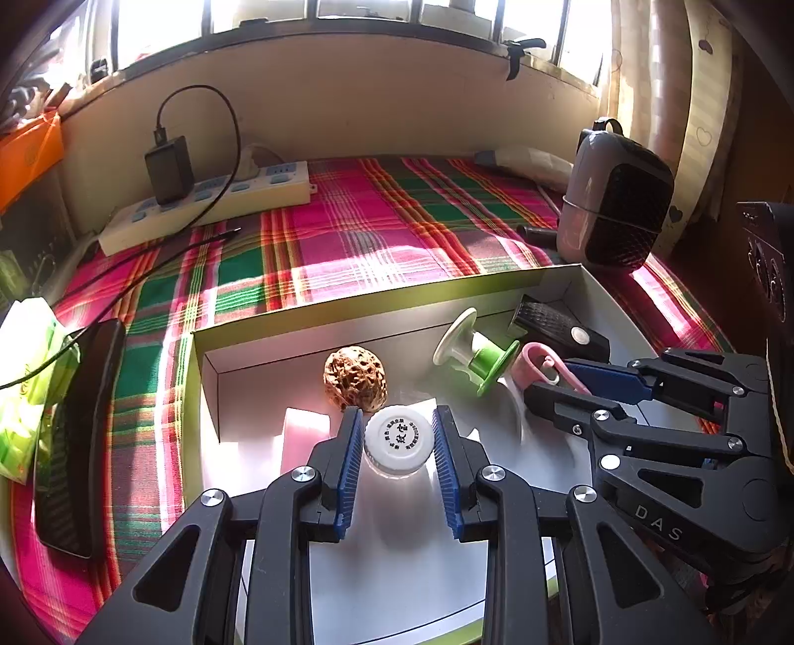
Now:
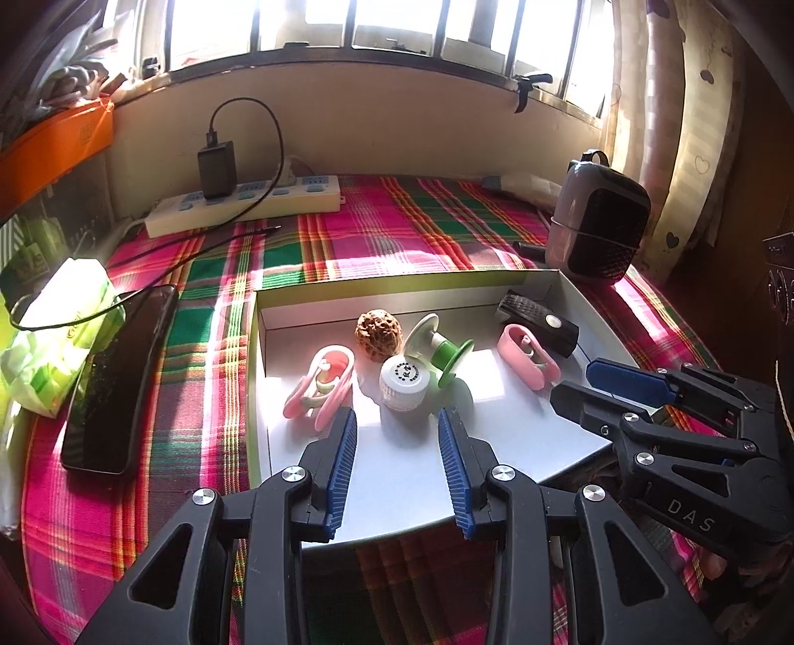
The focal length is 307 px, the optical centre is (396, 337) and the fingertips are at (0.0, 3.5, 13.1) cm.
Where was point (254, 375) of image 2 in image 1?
[197, 443]
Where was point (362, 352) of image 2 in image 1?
[330, 403]
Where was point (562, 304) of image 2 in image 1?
[584, 306]
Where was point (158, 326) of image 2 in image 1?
[104, 372]
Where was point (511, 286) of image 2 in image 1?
[525, 289]
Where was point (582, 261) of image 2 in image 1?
[601, 248]
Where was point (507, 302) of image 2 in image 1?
[524, 314]
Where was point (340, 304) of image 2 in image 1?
[305, 336]
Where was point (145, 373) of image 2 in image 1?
[94, 438]
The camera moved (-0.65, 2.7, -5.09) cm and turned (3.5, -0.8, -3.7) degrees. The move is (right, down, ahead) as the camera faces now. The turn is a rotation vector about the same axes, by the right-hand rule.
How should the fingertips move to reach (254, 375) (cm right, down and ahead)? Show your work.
In image 1: (197, 443)
Lens distortion: too large to triangulate
Estimated depth ~ 14.4 cm
Right of the camera ~ -7.3 cm
Down from the camera ~ 1.9 cm
Offset = (right, down, depth) - fingertips = (-7.3, 1.9, 14.4) - (0.0, 3.5, 13.1) = (-7.3, -1.6, 1.3) cm
Between the fingers? no
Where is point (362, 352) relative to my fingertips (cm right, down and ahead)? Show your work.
In image 1: (330, 403)
Lens distortion: small
Without the rotation = (330, 403) rotated by (-3.5, 0.8, 3.7) degrees = (329, 418)
Parallax in y = 418 - 352 = 66 px
Pixels from centre = 418 - 337 = 81 px
Depth = (focal length * move down - pixels from centre * move ahead) / parallax = (307 * 2.7 - 81 * (-5.09)) / 66 = (828.9 - (-412.29)) / 66 = 1241.19 / 66 = 18.8 cm
Right of the camera = (x - centre x) * depth / focal length = (362 - 396) * 18.8 / 307 = -2.1 cm
Down from the camera = (y - centre y) * depth / focal length = (352 - 337) * 18.8 / 307 = 0.9 cm
Offset = (right, down, depth) - fingertips = (-2.1, 0.9, 18.8) - (0.0, 3.5, 13.1) = (-2.1, -2.6, 5.7) cm
Between the fingers? no
